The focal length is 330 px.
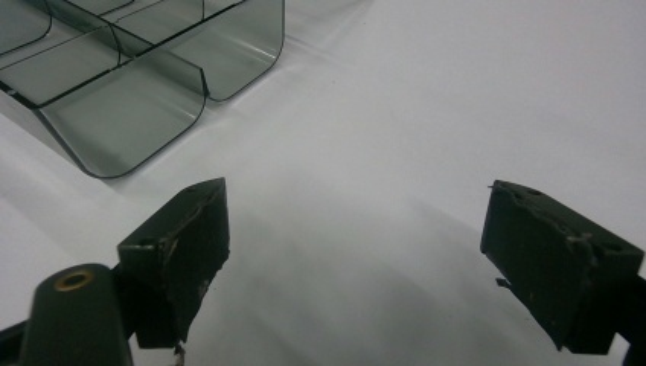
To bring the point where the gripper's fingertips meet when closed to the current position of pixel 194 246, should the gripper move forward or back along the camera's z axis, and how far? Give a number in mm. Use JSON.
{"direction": "back", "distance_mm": 42}

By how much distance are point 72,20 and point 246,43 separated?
99 millimetres

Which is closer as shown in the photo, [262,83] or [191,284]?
[191,284]

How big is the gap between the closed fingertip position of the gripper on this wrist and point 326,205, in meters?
0.026

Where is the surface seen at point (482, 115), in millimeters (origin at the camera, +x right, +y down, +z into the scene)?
(88, -37, 181)

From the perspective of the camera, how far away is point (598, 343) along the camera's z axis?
0.213 ft

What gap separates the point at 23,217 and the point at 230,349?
0.313 feet

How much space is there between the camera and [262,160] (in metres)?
0.149

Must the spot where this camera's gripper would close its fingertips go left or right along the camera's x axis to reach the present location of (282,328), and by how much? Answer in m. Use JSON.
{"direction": "left", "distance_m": 0.022}

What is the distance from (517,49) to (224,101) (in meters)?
0.201

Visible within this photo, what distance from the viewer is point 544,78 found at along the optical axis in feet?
0.685

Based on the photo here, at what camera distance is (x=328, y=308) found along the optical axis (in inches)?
4.44

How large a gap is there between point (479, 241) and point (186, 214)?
113 mm

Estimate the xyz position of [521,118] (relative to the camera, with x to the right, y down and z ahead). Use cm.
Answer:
(11.0, -3.6, 18.2)

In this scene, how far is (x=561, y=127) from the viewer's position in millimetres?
181

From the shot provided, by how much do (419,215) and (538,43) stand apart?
0.188 meters

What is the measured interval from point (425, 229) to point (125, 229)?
0.117 metres

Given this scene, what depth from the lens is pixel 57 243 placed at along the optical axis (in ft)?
0.391

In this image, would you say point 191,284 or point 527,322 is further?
point 527,322

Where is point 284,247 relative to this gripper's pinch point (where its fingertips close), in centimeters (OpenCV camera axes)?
(-2.3, 1.8, 1.2)

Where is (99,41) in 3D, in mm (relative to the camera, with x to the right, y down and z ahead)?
(-127, -80, 188)

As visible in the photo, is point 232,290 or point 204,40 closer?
point 232,290

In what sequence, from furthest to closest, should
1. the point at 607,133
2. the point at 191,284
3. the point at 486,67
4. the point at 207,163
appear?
1. the point at 486,67
2. the point at 607,133
3. the point at 207,163
4. the point at 191,284

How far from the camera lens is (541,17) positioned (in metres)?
0.262

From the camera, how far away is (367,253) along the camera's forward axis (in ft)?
0.414

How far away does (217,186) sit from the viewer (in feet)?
0.272

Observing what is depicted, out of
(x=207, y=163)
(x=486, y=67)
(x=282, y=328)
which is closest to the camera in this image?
(x=282, y=328)
